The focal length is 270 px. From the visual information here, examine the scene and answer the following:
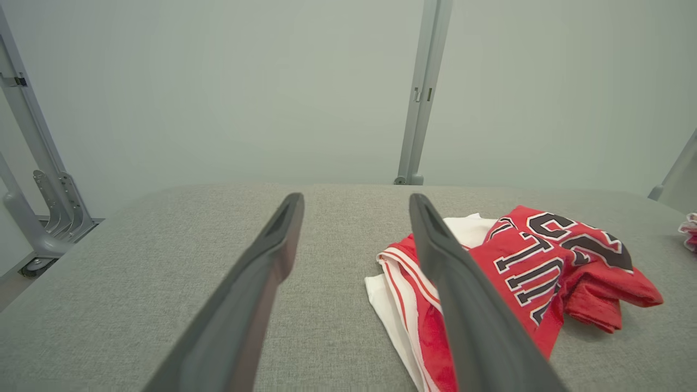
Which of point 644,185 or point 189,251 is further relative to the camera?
point 644,185

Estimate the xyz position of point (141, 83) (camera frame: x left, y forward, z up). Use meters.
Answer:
(0.508, 0.636, 0.257)

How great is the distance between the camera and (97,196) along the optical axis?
0.764m

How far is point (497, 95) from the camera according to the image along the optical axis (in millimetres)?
731

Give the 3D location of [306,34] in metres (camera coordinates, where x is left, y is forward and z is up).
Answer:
(0.097, 0.621, 0.362)

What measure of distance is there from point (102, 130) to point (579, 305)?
1001 millimetres

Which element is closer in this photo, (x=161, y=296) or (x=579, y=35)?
(x=161, y=296)

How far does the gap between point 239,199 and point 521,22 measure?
77.7 centimetres

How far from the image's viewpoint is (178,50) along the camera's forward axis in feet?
2.007

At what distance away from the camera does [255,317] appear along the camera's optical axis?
6.5cm

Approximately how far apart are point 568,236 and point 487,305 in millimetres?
274

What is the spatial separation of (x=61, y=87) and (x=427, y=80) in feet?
3.019

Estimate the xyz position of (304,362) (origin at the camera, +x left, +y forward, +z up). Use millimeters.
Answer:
(36, 213, -142)

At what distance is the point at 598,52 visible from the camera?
690 millimetres

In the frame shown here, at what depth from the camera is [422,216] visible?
3.64 inches

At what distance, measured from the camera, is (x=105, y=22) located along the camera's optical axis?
568mm

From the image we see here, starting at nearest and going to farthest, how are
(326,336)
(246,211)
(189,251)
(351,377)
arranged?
1. (351,377)
2. (326,336)
3. (189,251)
4. (246,211)

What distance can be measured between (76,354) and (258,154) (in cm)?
59.3

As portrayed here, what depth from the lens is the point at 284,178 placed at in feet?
2.588

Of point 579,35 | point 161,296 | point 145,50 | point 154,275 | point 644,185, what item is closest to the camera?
point 161,296

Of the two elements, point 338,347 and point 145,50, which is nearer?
point 338,347

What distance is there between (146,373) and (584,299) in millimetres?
377

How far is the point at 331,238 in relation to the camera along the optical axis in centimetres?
34.2
